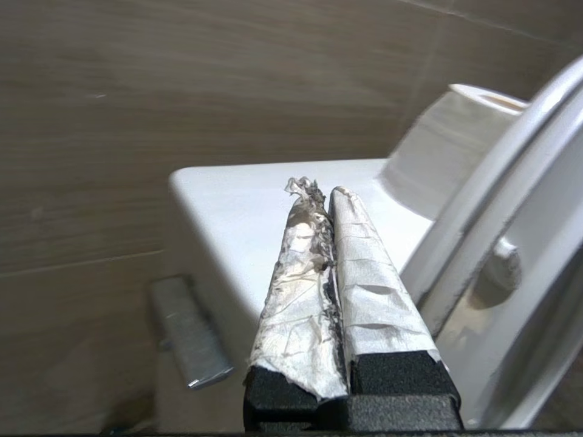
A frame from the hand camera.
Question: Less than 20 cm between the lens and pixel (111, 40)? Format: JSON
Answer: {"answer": false}

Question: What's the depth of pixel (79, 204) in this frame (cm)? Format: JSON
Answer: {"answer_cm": 38.1}

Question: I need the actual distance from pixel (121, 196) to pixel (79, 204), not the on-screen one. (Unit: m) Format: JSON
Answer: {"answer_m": 0.039}

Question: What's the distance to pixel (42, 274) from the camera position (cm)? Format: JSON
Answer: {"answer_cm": 40.4}

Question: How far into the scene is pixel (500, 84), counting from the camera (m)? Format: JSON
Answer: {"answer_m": 0.618}

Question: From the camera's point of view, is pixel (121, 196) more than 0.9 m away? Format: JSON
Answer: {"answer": false}

